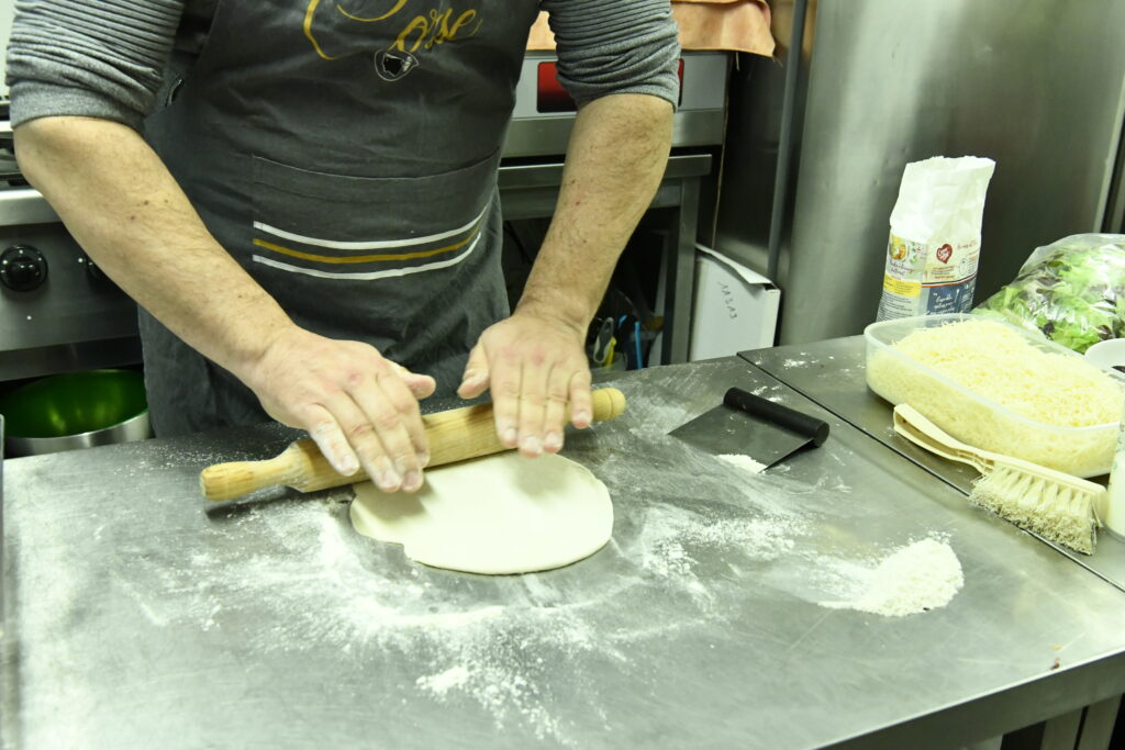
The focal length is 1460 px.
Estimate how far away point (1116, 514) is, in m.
1.245
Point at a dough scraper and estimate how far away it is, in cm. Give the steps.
Pixel: (753, 428)
Edges: (668, 433), (827, 432)
Span in the image = √((827 - 668)² + (433 - 432)²) = 159 px
Physical span ≈ 15.3 cm
Distance from the camera = focal length × physical span / span in the image = 1460 × 15.3 / 159 = 140.5 cm
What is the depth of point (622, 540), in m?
1.235
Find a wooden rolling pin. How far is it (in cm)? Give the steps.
Pixel: (321, 472)
Edges: (199, 485), (624, 402)
Span in the image = √((624 - 199)² + (485 - 402)²) = 433 px
Physical span ≈ 37.8 cm
Distance from the camera = focal length × physical span / span in the image = 1460 × 37.8 / 433 = 127.5 cm
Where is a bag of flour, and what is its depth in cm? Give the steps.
Pixel: (935, 237)
Edges: (914, 315), (956, 158)
Span in the image = √((956 - 914)² + (315 - 158)²) = 163 px
Physical span ≈ 19.1 cm
Distance from the camera = focal length × physical span / span in the image = 1460 × 19.1 / 163 = 171.1 cm
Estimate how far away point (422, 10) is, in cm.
134.4
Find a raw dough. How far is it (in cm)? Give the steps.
Pixel: (493, 515)
Edges: (352, 517), (612, 511)
Span in the image = √((612 - 352)² + (517 - 511)²) = 260 px
Physical span ≈ 22.6 cm
Distance from the camera = focal length × physical span / span in the image = 1460 × 22.6 / 260 = 126.9 cm
